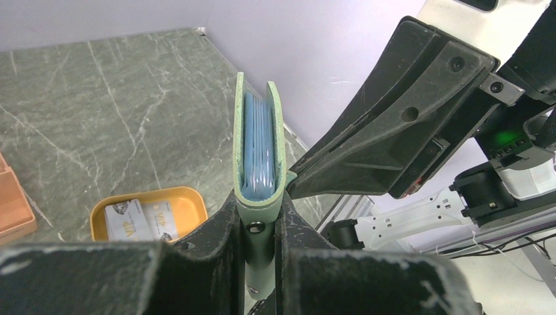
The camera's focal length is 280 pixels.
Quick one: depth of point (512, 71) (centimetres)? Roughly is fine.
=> 19 cm, roughly.
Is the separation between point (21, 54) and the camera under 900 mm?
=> yes
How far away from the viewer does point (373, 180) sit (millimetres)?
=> Roughly 191 mm.
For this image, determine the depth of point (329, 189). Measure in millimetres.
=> It's 176 mm away.
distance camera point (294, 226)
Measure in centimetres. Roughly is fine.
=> Its depth is about 9 cm.
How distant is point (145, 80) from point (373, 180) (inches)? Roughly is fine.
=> Looks like 27 in.
